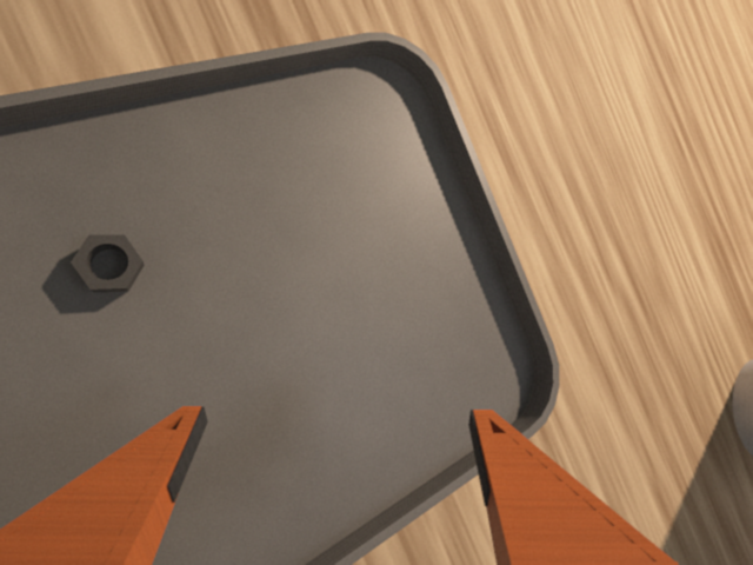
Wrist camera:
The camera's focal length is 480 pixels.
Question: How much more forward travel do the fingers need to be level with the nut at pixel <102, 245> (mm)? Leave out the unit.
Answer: 44

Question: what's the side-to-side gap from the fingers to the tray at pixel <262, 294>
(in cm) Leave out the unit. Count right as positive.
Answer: -3.0

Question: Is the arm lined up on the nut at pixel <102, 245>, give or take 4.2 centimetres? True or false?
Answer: false

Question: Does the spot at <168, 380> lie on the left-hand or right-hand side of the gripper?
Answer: left

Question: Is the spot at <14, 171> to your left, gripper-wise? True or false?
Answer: true

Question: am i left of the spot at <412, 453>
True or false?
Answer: true

